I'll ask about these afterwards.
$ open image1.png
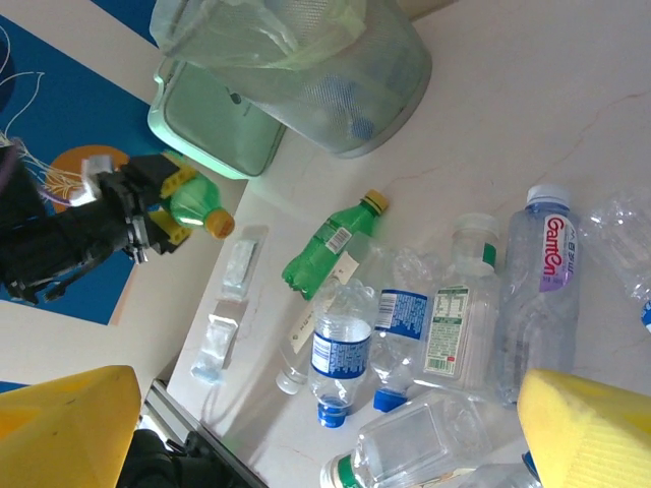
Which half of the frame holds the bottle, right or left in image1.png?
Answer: right
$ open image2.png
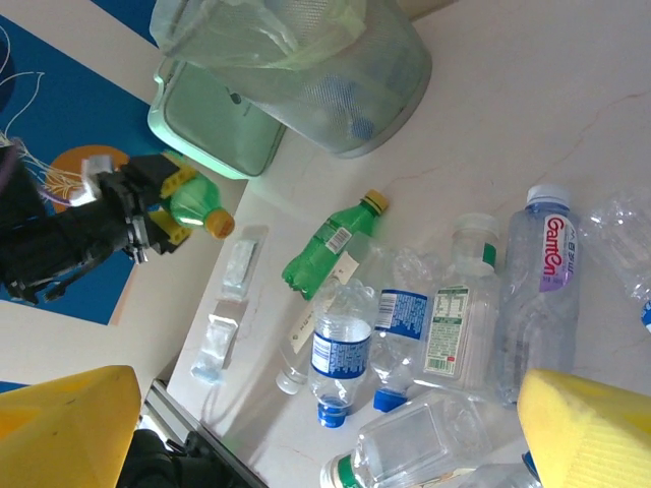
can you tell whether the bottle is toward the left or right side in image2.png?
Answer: right
